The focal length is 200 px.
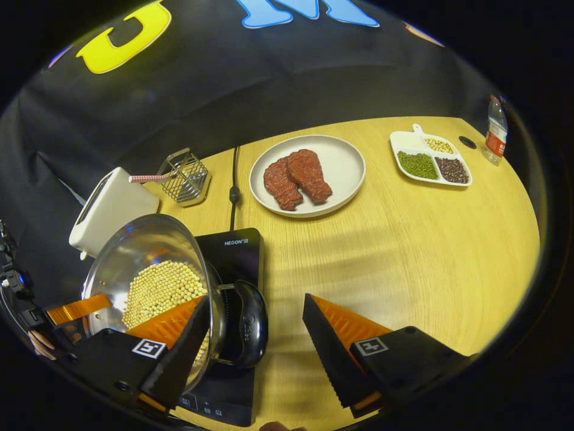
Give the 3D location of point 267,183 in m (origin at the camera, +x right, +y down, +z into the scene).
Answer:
(-0.033, -0.065, 0.335)

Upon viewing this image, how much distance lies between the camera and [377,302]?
197 millimetres

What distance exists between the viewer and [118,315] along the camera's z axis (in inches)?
6.66

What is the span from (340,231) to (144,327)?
0.259 m

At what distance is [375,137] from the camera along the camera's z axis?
376 mm

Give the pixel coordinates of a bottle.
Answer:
(495, 128)

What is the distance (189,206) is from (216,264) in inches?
9.14

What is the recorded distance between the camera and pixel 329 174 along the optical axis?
336 millimetres

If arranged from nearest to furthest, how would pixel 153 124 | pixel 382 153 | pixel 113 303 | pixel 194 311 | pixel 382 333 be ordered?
pixel 382 333 < pixel 194 311 < pixel 113 303 < pixel 382 153 < pixel 153 124

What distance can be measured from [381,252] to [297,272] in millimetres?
120

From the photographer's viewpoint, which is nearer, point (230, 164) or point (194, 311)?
point (194, 311)

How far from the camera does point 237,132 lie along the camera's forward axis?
1.506ft

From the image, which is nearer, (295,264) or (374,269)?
(374,269)

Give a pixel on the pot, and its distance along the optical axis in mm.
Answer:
(142, 257), 220 mm

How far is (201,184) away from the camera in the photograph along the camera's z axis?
0.383m

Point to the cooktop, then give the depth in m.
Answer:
[238,254], 0.227 m

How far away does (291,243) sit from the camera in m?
0.280

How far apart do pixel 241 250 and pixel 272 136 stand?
38.5 centimetres

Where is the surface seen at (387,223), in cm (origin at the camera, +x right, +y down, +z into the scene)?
(14.8, 1.2, 25.6)

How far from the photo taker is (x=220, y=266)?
21.9 centimetres
